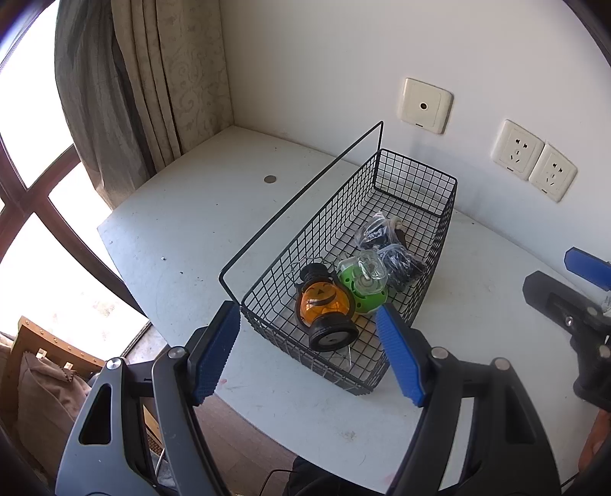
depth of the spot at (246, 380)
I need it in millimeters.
About 245 mm

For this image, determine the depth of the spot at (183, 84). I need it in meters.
About 0.405 m

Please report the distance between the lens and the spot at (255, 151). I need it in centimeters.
About 52.3 cm

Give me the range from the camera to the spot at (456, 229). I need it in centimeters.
About 37.5 cm

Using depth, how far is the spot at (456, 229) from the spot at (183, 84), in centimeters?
About 67.4 cm

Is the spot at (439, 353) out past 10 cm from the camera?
No

